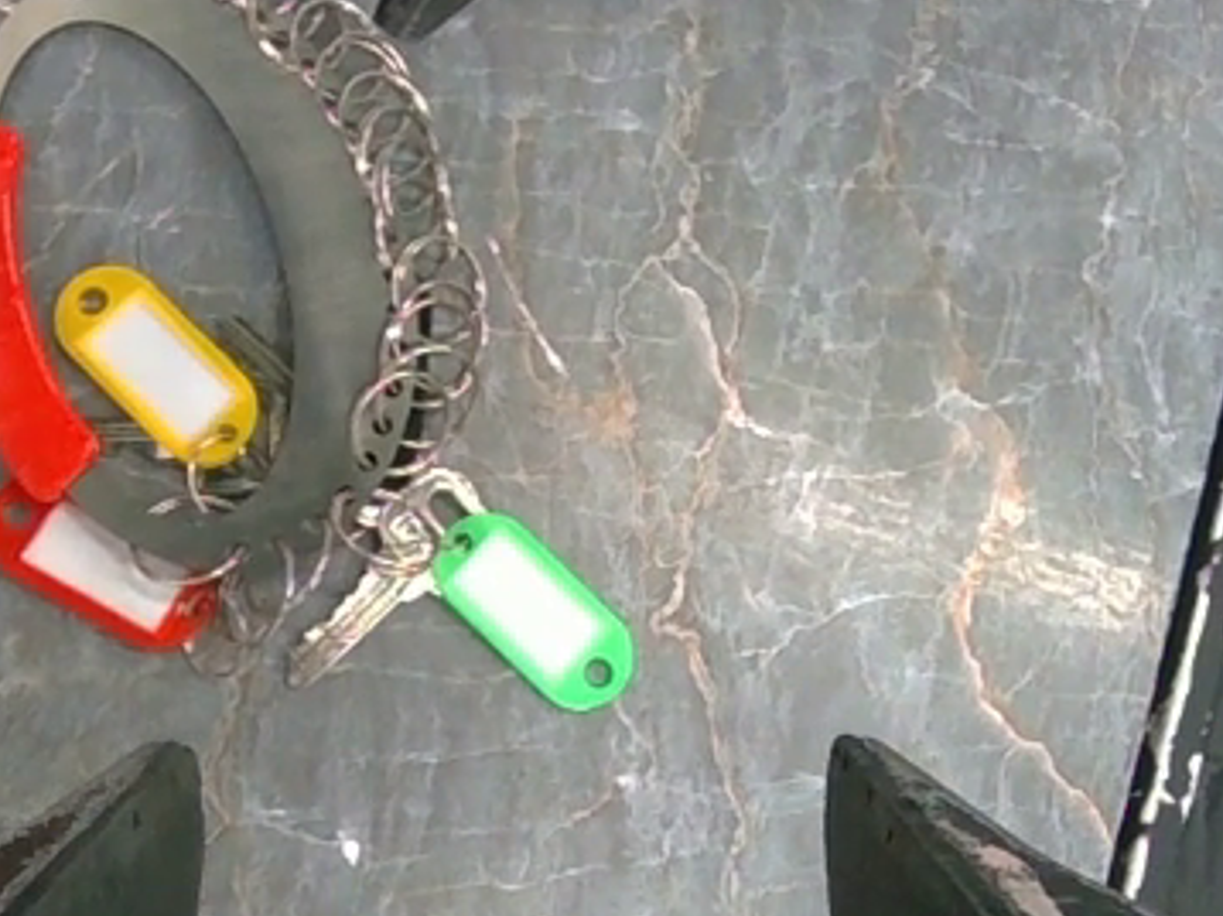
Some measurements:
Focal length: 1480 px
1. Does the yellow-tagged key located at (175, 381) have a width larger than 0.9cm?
yes
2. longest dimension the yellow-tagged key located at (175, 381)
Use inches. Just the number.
1.9
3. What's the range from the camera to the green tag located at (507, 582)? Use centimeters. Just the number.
30.4
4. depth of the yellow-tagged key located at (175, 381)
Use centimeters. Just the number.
29.5
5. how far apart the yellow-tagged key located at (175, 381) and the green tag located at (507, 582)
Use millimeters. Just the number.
78
